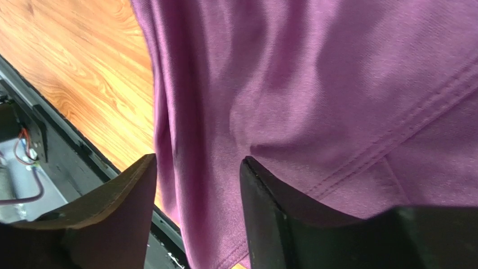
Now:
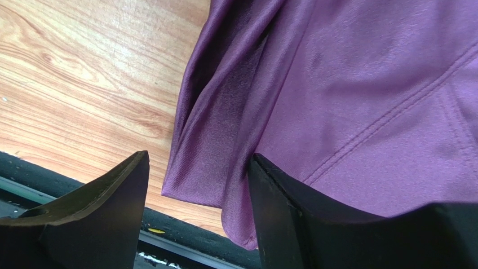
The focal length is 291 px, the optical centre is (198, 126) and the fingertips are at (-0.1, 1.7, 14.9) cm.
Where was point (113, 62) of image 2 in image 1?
[139, 108]
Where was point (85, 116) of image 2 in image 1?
[132, 141]
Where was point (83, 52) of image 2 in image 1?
[127, 101]
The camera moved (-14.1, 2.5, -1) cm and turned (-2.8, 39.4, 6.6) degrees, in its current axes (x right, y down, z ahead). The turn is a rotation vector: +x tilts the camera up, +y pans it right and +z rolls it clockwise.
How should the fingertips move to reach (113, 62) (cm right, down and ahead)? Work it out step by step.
Match in image 1: (139, 108)
Lens distortion: small
With the camera's turn undone = (139, 108) rotated by (2.8, -39.4, -6.6) degrees = (-165, 106)
Parallax in x = -165 - 113 = -278 px
Pixels from centre = -165 - 198 = -363 px
Depth = (focal length · move right - pixels from centre · move ahead) / parallax = (291 · (-14.1) - (-363) · (-1)) / (-278) = (-4103.1 - 363) / (-278) = -4466.1 / (-278) = 16.1 cm
Right of the camera = (x - centre x) · depth / focal length = (113 - 198) · 16.1 / 291 = -4.7 cm
Down from the camera = (y - centre y) · depth / focal length = (62 - 126) · 16.1 / 291 = -3.5 cm
Offset = (right, down, depth) - fingertips = (-4.7, -3.5, 16.1) - (-0.1, 1.7, 14.9) = (-4.6, -5.2, 1.2) cm
Between the fingers? no
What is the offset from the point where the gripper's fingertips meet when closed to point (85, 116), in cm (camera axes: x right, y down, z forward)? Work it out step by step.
Match in image 1: (132, 141)
Lens distortion: small
With the camera's turn undone = (132, 141) rotated by (2.8, -39.4, -6.6) degrees = (-172, 159)
Parallax in x = -172 - 85 = -257 px
Pixels from centre = -172 - 198 = -370 px
Depth = (focal length · move right - pixels from centre · move ahead) / parallax = (291 · (-14.1) - (-370) · (-1)) / (-257) = (-4103.1 - 370) / (-257) = -4473.1 / (-257) = 17.4 cm
Right of the camera = (x - centre x) · depth / focal length = (85 - 198) · 17.4 / 291 = -6.8 cm
Down from the camera = (y - centre y) · depth / focal length = (116 - 126) · 17.4 / 291 = -0.6 cm
Offset = (right, down, depth) - fingertips = (-6.8, -0.6, 17.4) - (-0.1, 1.7, 14.9) = (-6.7, -2.3, 2.5) cm
Between the fingers? no
